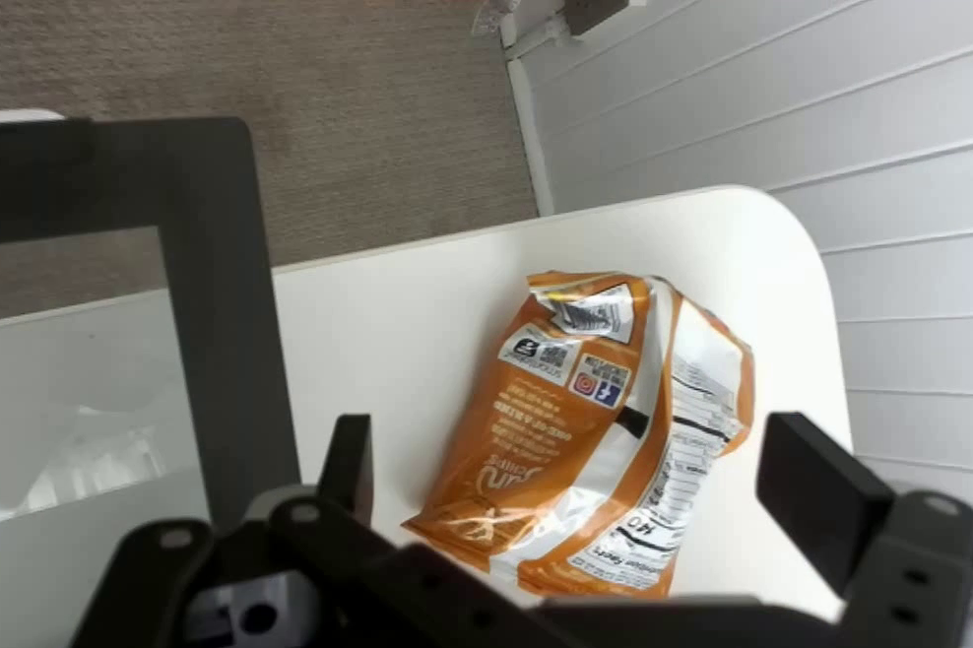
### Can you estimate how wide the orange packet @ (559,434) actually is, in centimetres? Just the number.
9.6

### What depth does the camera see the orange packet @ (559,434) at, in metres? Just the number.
0.282

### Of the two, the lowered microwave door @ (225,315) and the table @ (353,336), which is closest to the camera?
lowered microwave door

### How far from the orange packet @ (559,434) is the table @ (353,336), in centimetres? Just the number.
8.9

